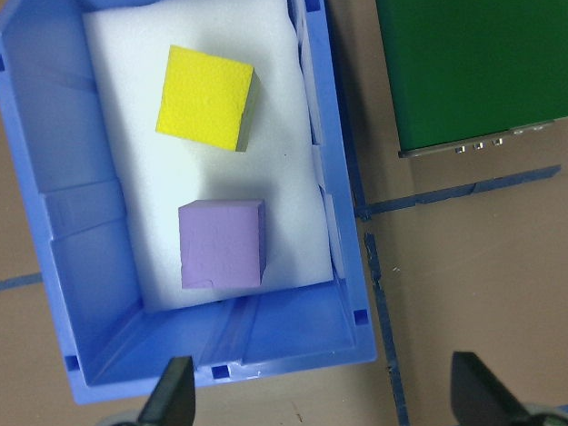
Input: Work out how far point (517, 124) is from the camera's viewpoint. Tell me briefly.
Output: 31.0 cm or so.
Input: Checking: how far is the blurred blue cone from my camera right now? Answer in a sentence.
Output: I can't see the blurred blue cone here.
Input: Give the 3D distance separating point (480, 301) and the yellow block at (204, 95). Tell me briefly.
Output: About 31.2 cm.
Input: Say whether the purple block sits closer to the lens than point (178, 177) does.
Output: Yes.
